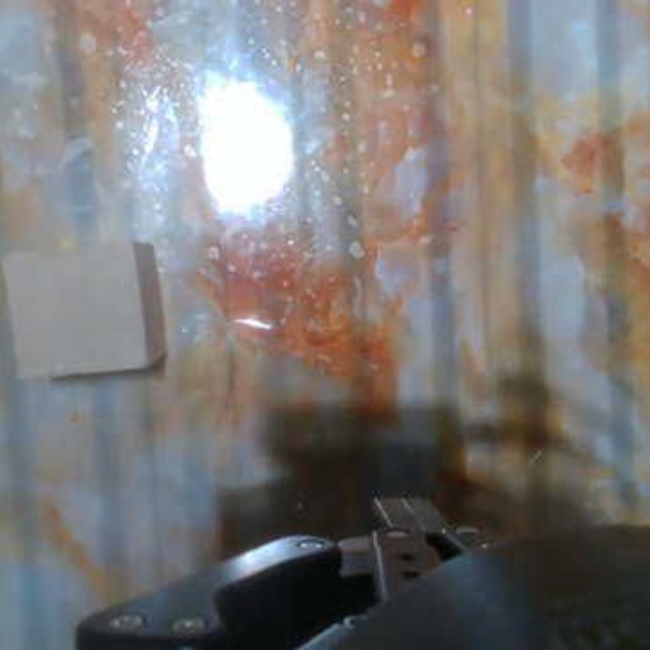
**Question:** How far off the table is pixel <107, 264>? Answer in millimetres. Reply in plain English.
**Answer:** Pixel <107, 264> is 62 mm above the table.

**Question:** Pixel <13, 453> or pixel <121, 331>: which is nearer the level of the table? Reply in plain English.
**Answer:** Of pixel <13, 453> and pixel <121, 331>, pixel <13, 453> is lower.

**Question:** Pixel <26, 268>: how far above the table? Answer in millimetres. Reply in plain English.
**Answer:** Pixel <26, 268> is 61 mm above the table.

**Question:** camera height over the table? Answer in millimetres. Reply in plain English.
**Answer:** The lens's height over the table is 424 mm.

